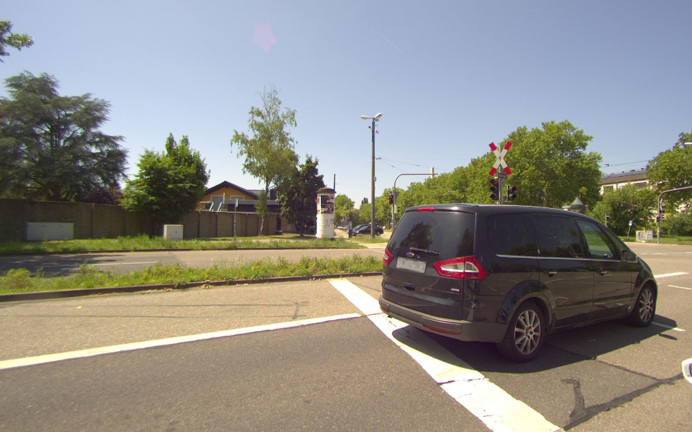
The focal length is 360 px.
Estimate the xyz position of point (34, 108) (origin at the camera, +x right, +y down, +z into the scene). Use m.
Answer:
(-34.49, -11.49, 40.54)

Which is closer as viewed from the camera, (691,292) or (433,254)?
(433,254)

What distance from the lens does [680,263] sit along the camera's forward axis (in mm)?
12930

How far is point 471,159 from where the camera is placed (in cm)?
7704

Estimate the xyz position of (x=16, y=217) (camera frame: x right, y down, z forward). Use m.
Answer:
(-19.24, 0.09, 21.36)

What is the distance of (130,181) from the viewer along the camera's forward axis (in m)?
26.0

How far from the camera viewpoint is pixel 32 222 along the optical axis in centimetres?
2268

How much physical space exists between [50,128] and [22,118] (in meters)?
2.68

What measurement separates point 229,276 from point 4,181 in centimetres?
4935

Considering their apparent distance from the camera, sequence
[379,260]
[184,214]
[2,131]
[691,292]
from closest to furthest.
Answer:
[379,260] < [691,292] < [184,214] < [2,131]

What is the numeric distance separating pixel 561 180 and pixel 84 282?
5498 centimetres

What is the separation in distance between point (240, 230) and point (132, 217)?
11.0 m

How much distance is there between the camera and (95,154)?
4930 centimetres

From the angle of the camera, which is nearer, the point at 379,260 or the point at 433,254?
the point at 433,254

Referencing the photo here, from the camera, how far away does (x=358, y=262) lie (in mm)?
4515

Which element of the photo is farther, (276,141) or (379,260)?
(276,141)

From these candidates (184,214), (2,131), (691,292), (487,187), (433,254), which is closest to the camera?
(433,254)

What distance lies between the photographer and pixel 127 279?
23.9ft

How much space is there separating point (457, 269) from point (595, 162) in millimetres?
54963

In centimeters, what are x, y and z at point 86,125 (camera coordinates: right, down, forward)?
(-3387, -1135, 4768)

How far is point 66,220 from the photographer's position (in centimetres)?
2367

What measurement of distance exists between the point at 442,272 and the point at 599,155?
183 ft

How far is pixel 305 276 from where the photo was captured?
9014mm
